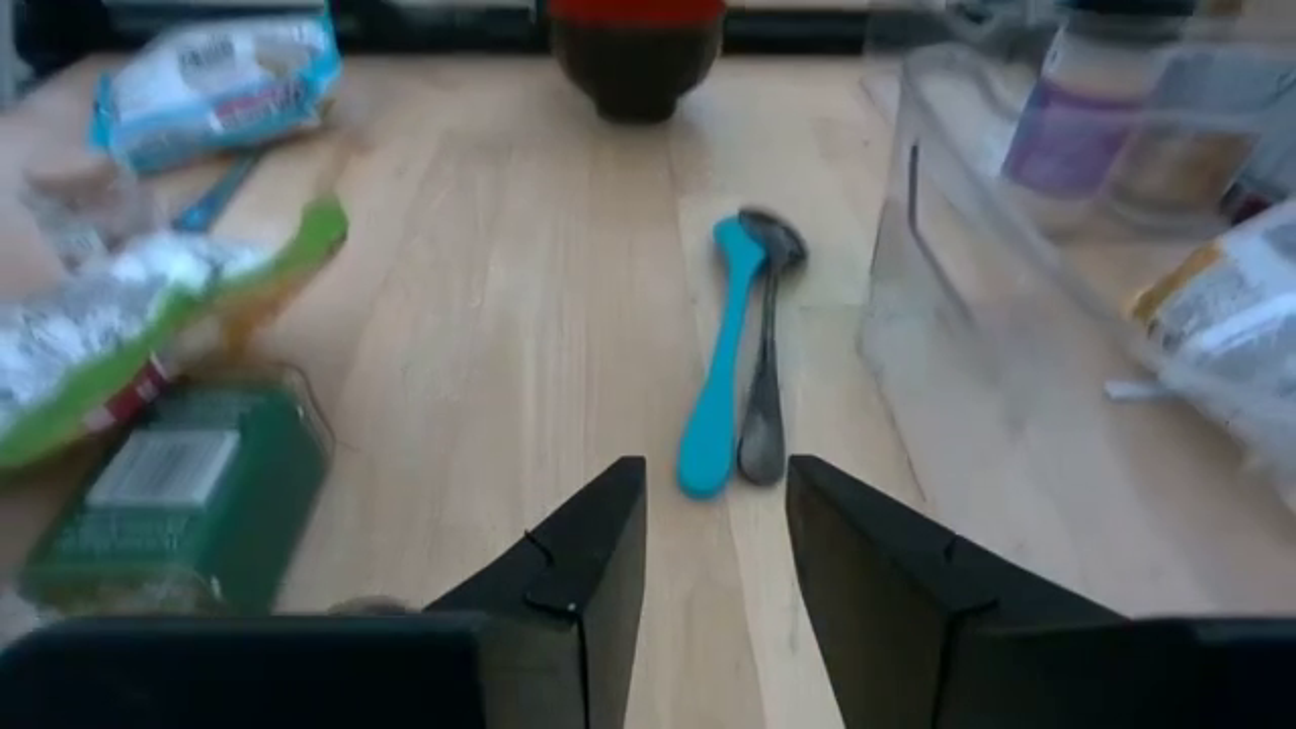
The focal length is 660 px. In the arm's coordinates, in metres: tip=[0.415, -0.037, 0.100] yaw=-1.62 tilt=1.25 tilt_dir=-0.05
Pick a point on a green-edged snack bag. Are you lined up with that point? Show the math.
Green-edged snack bag: at (102, 337)
Going straight down, the gripper lands at: (688, 723)
Error right in the picture ≈ -0.151 m
Error up in the picture ≈ 0.061 m
Picture right, in the arm's axes = (cos(yaw), sin(yaw)) = (cos(-1.62), sin(-1.62)) = (-0.049, -0.999)
Picture up, in the arm's axes = (-sin(yaw), cos(yaw)) = (0.999, -0.049)
Move = error right * picture right + error up * picture up = -0.151 * (-0.049, -0.999) + 0.061 * (0.999, -0.049) = (0.068, 0.148) m
Target = tip + move = (0.415, -0.037) + (0.068, 0.148) = (0.483, 0.111) m
Length of the move = sqrt(0.068^2 + 0.148^2) = 0.163 m
Lined up (within 0.02 m)? 0.163 >= 0.02, so no
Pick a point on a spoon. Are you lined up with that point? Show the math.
Spoon: at (703, 468)
Going straight down, the gripper lands at: (688, 723)
Error right in the picture ≈ 0.008 m
Error up in the picture ≈ 0.077 m
Picture right, in the arm's axes = (cos(yaw), sin(yaw)) = (cos(-1.62), sin(-1.62)) = (-0.049, -0.999)
Picture up, in the arm's axes = (-sin(yaw), cos(yaw)) = (0.999, -0.049)
Move = error right * picture right + error up * picture up = 0.008 * (-0.049, -0.999) + 0.077 * (0.999, -0.049) = (0.077, -0.012) m
Target = tip + move = (0.415, -0.037) + (0.077, -0.012) = (0.492, -0.049) m
Length of the move = sqrt(0.077^2 + (-0.012)^2) = 0.078 m
Lined up (within 0.02 m)? 0.078 >= 0.02, so no
